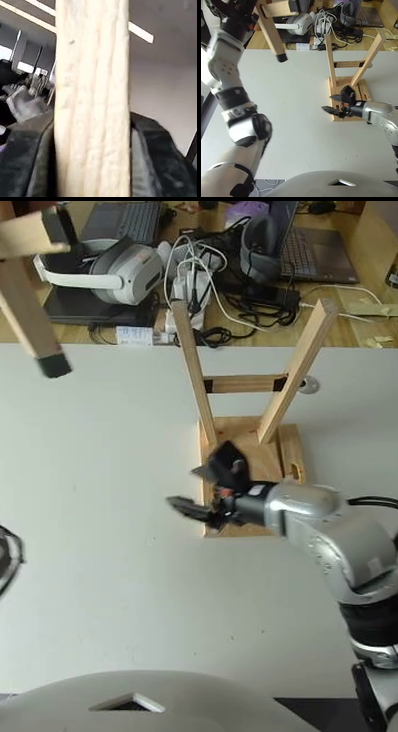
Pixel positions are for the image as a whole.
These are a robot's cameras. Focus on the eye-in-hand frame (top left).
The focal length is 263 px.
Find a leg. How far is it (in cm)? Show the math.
Location: (92, 26)
Opposite edges: (55, 104), (128, 104)
Size in pixels = 128 - 55 = 73 px
Actual size ~ 2.2 cm
Distance from the camera = focal length * actual size / size in pixels = 263 * 2.2 / 73 = 7.9 cm
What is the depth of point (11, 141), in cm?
7.3
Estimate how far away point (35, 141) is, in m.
0.07
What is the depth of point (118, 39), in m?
0.08
